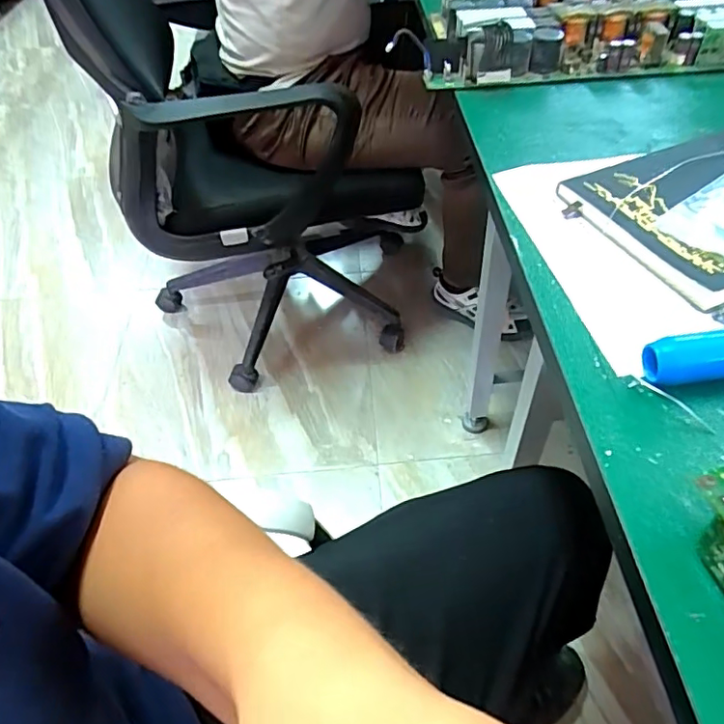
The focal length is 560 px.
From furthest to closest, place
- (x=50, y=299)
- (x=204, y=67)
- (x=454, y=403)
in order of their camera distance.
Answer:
(x=50, y=299)
(x=454, y=403)
(x=204, y=67)

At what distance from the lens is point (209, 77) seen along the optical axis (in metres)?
1.058

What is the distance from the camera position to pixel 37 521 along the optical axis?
0.801 ft

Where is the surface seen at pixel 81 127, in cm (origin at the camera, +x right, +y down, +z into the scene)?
(-115.1, -96.4, 236.3)

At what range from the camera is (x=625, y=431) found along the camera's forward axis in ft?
0.890

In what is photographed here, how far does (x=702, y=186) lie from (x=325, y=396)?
0.976 meters

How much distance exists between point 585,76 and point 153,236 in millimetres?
736

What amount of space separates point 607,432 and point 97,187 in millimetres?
2113

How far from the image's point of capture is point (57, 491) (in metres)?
0.258

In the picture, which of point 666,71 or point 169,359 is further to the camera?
point 169,359

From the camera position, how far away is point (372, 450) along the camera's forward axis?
1166 millimetres

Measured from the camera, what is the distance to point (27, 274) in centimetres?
167.4

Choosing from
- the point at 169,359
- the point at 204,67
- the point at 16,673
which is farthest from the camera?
the point at 169,359

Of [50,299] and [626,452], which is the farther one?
[50,299]

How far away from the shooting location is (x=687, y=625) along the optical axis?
8.33 inches

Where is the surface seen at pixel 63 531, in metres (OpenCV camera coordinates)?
(-0.132, 0.075, 0.253)

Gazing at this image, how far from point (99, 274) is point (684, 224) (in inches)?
67.50

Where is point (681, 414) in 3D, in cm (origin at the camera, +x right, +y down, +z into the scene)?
(16.3, 2.7, 27.6)

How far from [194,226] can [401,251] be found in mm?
785

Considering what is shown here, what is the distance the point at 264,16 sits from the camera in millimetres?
916

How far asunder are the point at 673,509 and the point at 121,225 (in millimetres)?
1842

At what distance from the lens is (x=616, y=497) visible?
25.0cm

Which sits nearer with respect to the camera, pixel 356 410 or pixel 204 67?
pixel 204 67
